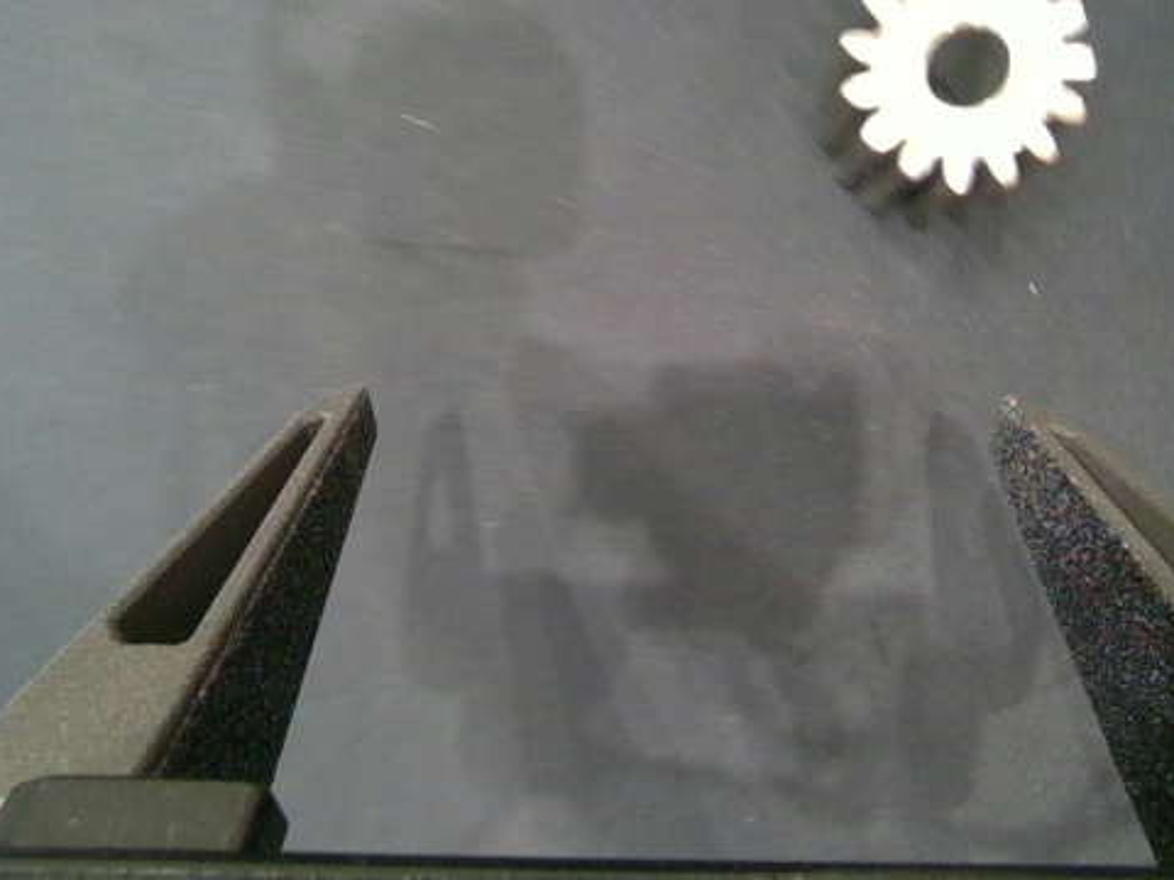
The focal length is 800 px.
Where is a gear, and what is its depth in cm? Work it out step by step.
Location: (955, 94)
Edge pixels: (835, 101), (1082, 101)
Span in the image = 1082 − 835 = 247 px
Actual span ≈ 4.4 cm
Depth = focal length × actual span ÷ span in the image = 800 × 4.4 ÷ 247 = 14.3 cm
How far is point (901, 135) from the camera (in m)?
0.142
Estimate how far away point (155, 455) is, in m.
0.175
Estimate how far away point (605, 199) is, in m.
0.169
